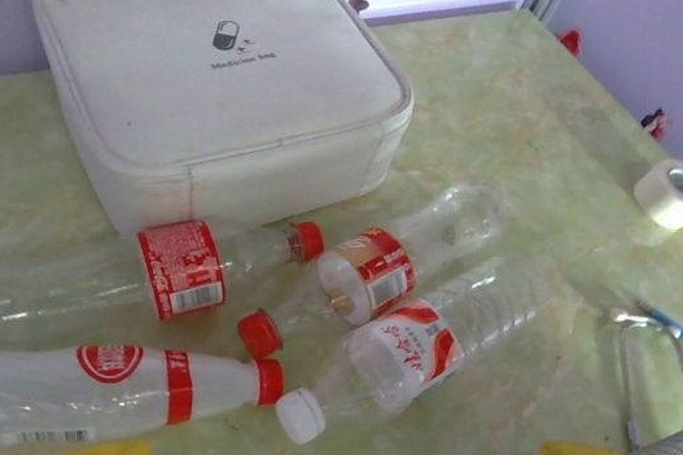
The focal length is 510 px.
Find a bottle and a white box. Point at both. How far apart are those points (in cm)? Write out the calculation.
Bottle: at (358, 280), depth ≈ 35.7 cm
White box: at (226, 90), depth ≈ 37.1 cm
Gap in the image plane ≈ 16.9 cm
Depth gap = 37.1 − 35.7 = 1.4 cm
Distance = √(gap in the image plane² + depth gap²) = √(16.9² + 1.4²) = 17.0 cm
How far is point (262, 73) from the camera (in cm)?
38.9
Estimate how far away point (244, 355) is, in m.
0.361
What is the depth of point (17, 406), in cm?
26.6
